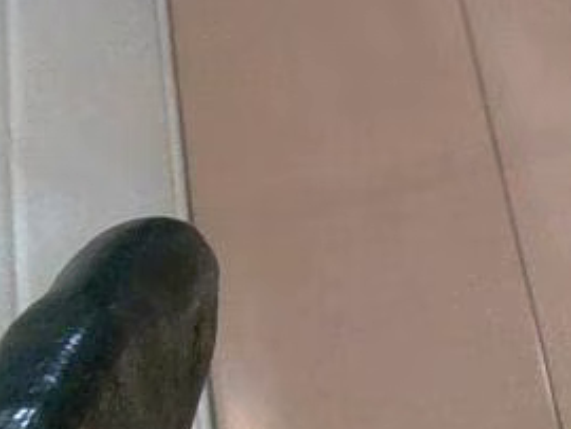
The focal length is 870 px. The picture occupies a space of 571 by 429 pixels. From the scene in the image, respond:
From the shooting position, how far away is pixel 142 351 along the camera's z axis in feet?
0.262

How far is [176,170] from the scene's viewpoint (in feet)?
2.762

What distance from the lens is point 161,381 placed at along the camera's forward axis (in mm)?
85

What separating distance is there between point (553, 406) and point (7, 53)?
479mm

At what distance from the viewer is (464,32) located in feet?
2.707

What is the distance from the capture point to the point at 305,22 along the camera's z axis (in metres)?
0.874

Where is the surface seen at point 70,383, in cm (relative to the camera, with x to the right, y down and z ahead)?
(-1.6, 1.3, 7.0)

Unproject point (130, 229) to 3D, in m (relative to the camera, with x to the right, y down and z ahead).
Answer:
(-0.016, 0.002, 0.096)

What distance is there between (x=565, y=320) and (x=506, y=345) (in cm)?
5.5

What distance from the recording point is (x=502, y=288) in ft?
2.416

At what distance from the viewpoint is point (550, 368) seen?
69.5 centimetres

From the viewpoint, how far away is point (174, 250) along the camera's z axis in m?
0.095

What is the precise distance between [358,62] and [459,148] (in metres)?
0.136

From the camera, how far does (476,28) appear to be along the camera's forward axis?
2.700 feet

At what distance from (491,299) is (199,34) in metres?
0.397

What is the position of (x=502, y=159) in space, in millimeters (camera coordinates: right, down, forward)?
(199, -51, 780)
